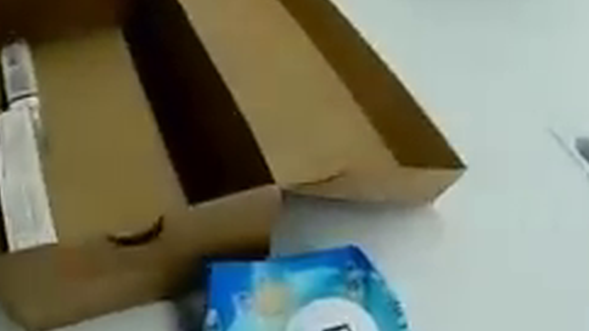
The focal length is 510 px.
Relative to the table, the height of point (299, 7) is 2.8 cm.
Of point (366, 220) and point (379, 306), point (379, 306) is higher.
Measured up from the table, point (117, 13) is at 1.9 cm.
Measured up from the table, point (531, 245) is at 0.0 cm.
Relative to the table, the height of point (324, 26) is 3.4 cm.
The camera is 29.4 cm above the table.
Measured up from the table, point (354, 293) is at 3.5 cm.
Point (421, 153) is 3.0 cm above the table.
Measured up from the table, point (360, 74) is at 3.1 cm.
